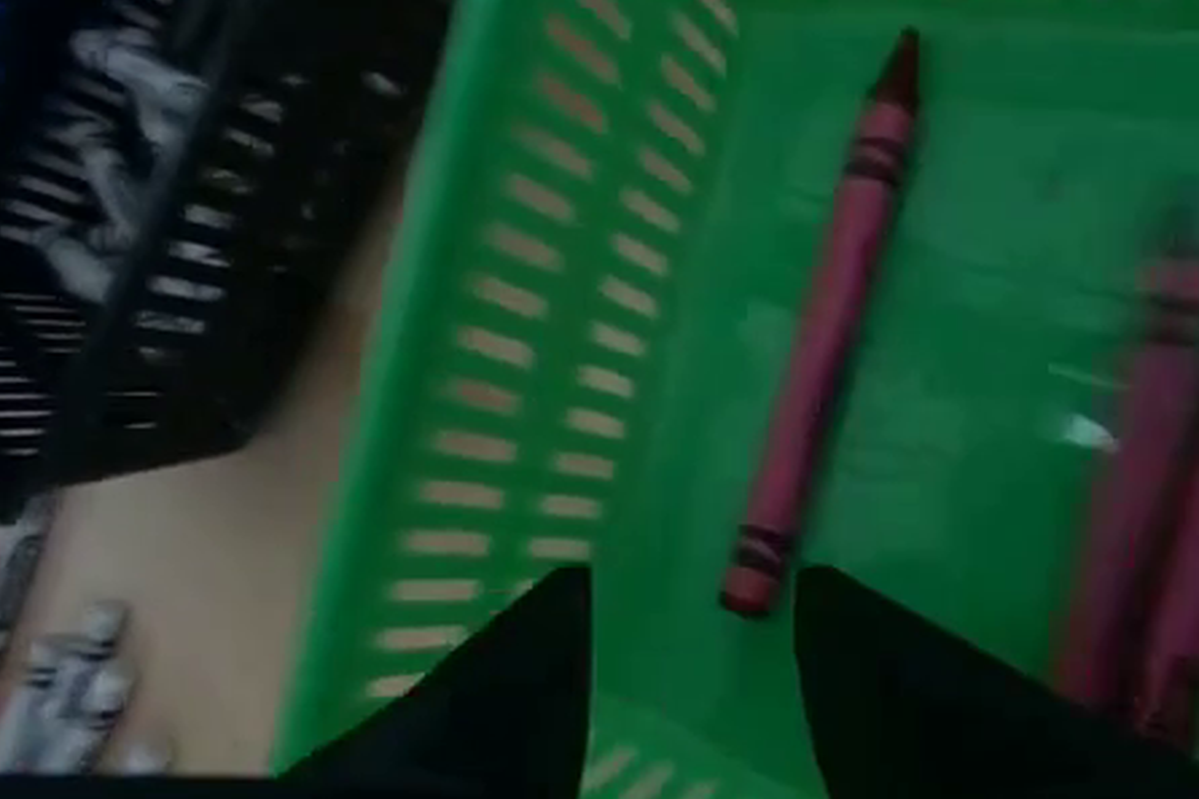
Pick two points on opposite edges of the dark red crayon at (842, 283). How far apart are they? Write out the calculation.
Real span ~ 9.2 cm
Edge pixels: (747, 613), (914, 34)
Span in pixels = sqrt((914 - 747)**2 + (613 - 34)**2) = 603 px
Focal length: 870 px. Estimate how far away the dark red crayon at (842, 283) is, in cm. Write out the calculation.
Depth = focal length * real span / span in pixels = 870 * 9.2 / 603 = 13.3 cm
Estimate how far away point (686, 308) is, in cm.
15.0
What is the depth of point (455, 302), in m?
0.114
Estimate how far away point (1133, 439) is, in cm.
11.5
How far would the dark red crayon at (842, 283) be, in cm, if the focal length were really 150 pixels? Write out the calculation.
Depth = focal length * real span / span in pixels = 150 * 9.2 / 603 = 2.3 cm
